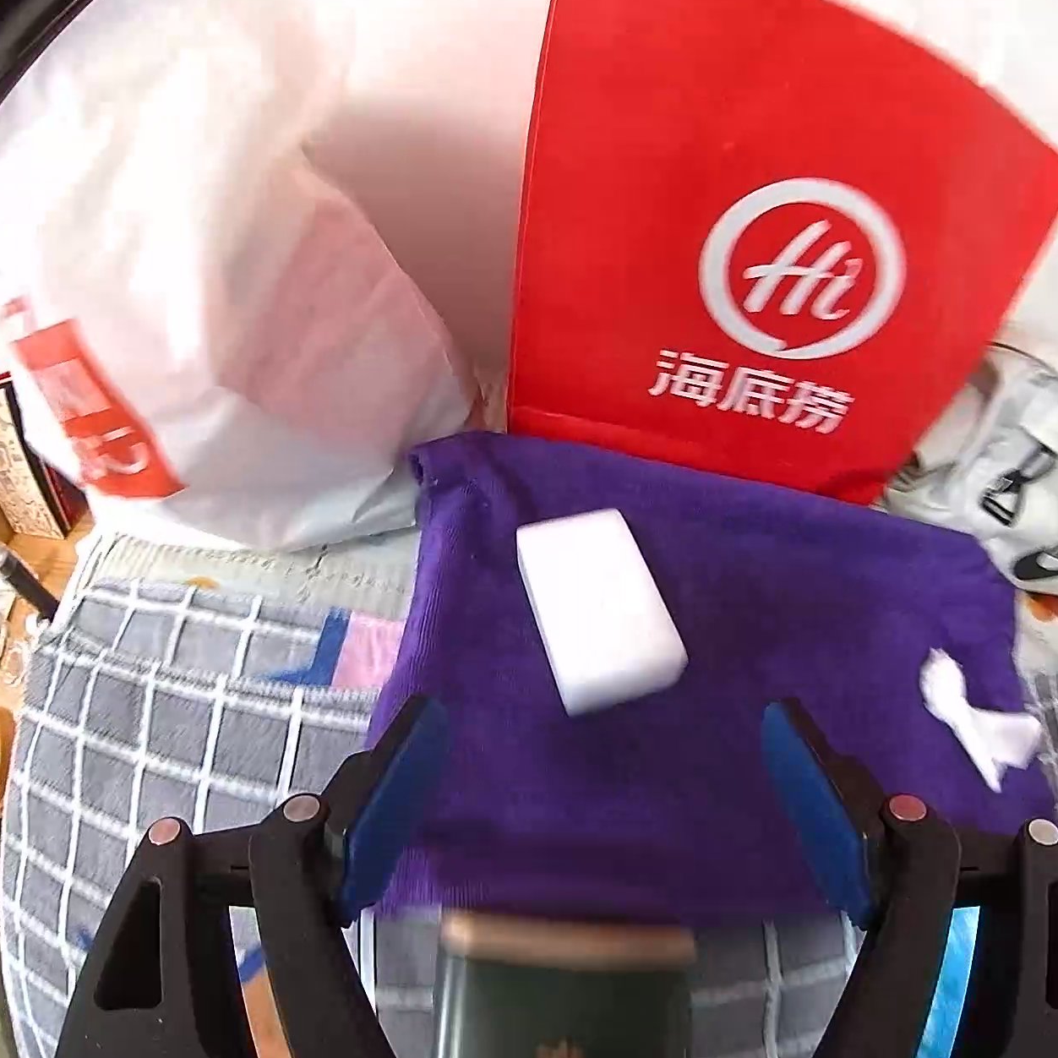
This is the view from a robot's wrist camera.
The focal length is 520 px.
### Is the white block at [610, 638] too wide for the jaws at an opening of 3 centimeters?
Yes.

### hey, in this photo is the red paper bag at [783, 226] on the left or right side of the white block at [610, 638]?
Right.

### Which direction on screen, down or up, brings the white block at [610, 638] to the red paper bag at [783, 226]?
Up.

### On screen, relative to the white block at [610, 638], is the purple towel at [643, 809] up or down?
Down.

